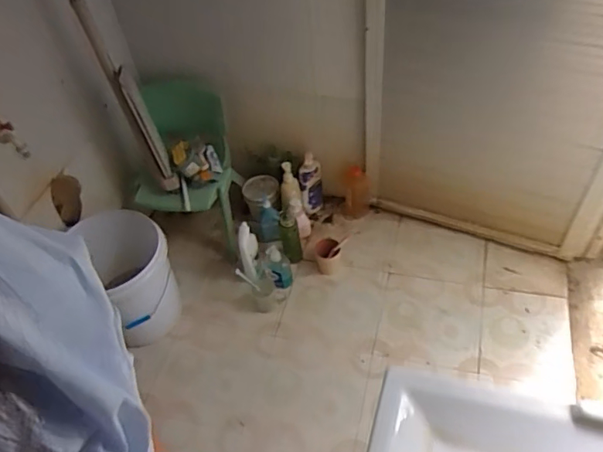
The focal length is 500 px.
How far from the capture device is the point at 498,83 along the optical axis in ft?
4.32

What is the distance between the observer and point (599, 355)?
4.451ft

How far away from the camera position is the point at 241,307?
1562 millimetres

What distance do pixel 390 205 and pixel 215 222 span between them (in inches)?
24.54

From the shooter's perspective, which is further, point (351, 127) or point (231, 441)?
point (351, 127)

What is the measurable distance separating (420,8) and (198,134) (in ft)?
2.78

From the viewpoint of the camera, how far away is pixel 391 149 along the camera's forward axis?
1.62 meters

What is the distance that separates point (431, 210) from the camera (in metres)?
1.67

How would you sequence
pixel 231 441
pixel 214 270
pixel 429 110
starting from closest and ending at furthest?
pixel 231 441 → pixel 429 110 → pixel 214 270

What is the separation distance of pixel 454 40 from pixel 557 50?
0.824 feet

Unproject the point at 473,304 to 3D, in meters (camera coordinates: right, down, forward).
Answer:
(0.519, 0.238, 1.484)

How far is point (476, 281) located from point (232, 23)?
108.8 cm

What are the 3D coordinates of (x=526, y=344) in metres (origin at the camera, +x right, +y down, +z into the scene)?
(0.640, 0.339, 1.394)

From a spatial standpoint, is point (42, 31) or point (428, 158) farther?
point (428, 158)

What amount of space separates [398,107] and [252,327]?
31.72 inches

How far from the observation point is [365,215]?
1756mm

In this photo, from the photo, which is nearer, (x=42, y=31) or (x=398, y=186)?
(x=42, y=31)

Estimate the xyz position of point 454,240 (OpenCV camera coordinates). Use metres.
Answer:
(0.509, 0.049, 1.647)

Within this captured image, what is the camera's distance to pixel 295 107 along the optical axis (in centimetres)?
158.1

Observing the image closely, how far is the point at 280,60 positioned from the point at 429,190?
62.8cm

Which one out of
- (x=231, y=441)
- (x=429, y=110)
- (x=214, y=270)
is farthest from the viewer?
(x=214, y=270)

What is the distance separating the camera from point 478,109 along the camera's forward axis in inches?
54.74

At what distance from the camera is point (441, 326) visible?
145.5 centimetres
